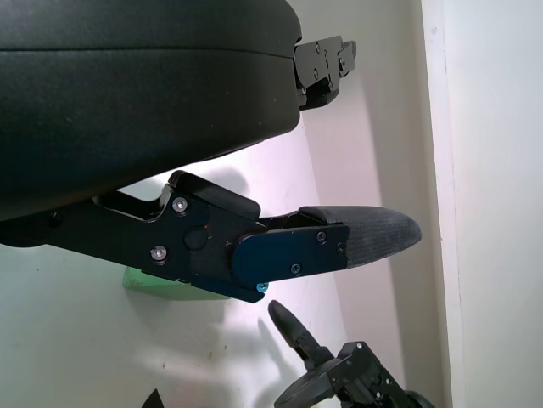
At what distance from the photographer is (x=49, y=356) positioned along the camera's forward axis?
0.102 metres

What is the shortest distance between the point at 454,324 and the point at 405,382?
0.133 metres

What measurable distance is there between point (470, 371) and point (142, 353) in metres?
0.408

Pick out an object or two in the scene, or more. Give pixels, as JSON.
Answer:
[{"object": "green block", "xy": [157, 285]}]

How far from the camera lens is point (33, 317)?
0.100m

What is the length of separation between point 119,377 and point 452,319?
35.0cm

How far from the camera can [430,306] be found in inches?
15.61

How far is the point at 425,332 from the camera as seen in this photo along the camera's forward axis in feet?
1.337

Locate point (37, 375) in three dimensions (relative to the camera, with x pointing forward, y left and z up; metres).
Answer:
(0.098, 0.069, -0.052)

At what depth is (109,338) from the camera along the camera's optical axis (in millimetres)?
122

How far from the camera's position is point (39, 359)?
99mm

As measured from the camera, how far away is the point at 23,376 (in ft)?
0.311

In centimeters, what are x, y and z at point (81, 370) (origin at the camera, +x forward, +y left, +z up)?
(11.1, 6.4, -5.6)

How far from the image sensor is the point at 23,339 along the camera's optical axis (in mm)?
96

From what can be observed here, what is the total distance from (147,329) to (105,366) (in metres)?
0.022
